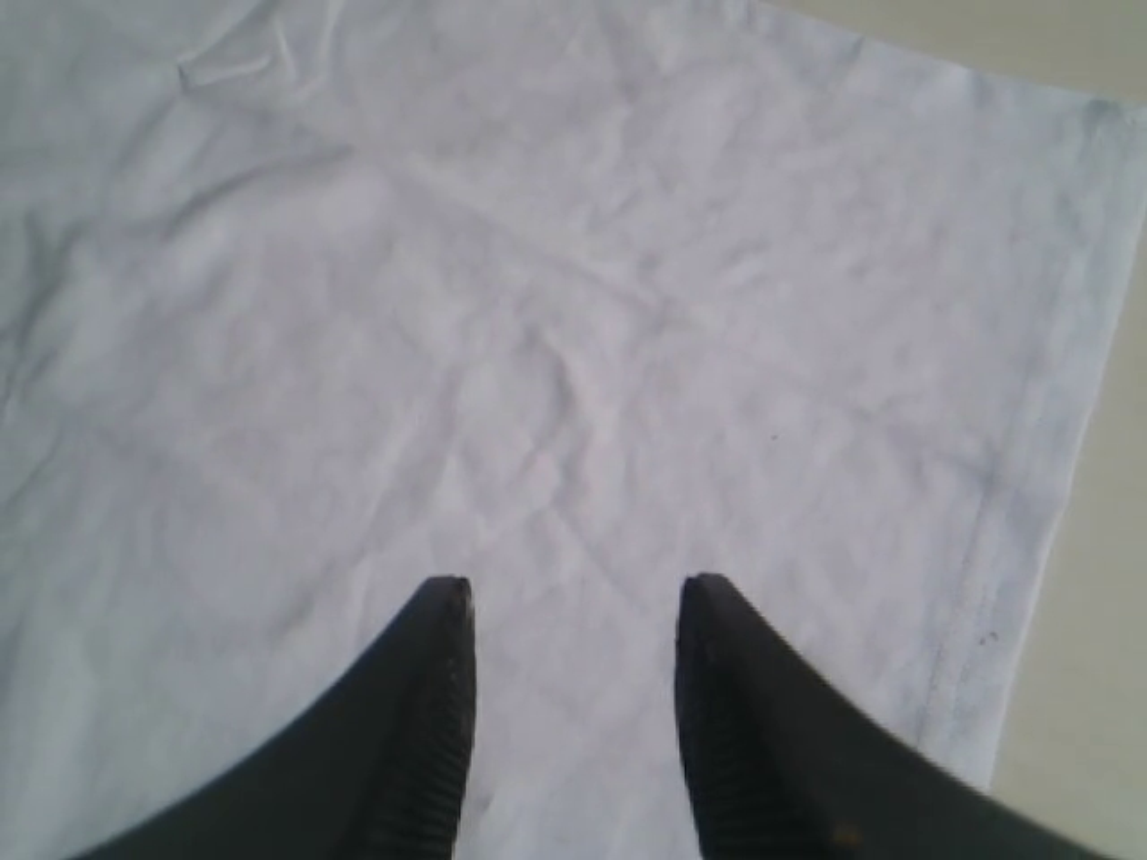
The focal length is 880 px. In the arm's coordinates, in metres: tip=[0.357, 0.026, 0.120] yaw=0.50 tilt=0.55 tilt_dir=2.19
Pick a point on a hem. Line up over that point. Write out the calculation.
Hem: pixel (1029, 459)
Where the gripper would land: (594, 596)
Offset right in the picture: about 0.129 m
Offset up in the picture: about 0.042 m
Picture right, in the arm's axes = (cos(yaw), sin(yaw)) = (cos(0.50), sin(0.50)) = (0.878, 0.479)
Picture up, in the arm's axes = (-sin(yaw), cos(yaw)) = (-0.479, 0.878)
Move = offset right * picture right + offset up * picture up = 0.129 * (0.878, 0.479) + 0.042 * (-0.479, 0.878) = (0.093, 0.099) m
Goal = tip + move = (0.357, 0.026) + (0.093, 0.099) = (0.450, 0.125) m
Distance to move = sqrt(0.093^2 + 0.099^2) = 0.136 m
Lined up to begin with (within 0.02 m)? 0.136 >= 0.02, so no
